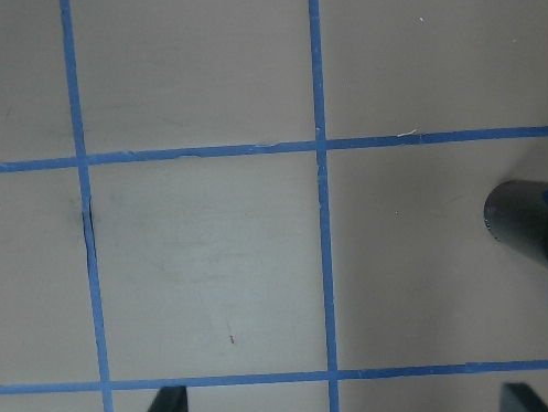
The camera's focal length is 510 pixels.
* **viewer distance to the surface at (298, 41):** 50 centimetres
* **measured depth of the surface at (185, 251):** 53 centimetres
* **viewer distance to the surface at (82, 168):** 53 centimetres
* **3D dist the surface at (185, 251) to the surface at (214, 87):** 17 centimetres
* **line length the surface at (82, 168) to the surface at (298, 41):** 25 centimetres
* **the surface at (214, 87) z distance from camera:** 51 centimetres
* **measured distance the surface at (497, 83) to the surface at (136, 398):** 49 centimetres
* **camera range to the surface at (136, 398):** 55 centimetres
